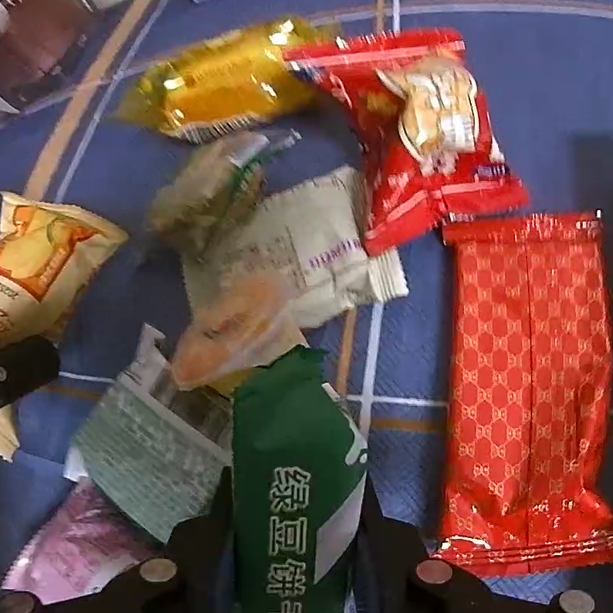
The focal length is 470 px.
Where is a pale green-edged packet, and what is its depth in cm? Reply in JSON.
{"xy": [305, 260], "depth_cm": 16.0}
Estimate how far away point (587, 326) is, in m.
0.126
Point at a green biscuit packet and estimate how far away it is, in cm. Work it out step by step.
Pixel: (293, 499)
Endpoints: (232, 531), (356, 531)
Size in pixels = 356 - 232 = 124 px
True size ≈ 2.5 cm
Distance = focal length * true size / size in pixels = 470 * 2.5 / 124 = 9.5 cm
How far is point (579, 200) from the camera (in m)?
0.149
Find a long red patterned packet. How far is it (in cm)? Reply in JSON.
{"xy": [529, 384], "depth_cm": 12.8}
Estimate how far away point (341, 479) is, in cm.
9.0
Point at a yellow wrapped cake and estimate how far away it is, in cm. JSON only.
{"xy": [228, 79], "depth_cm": 17.9}
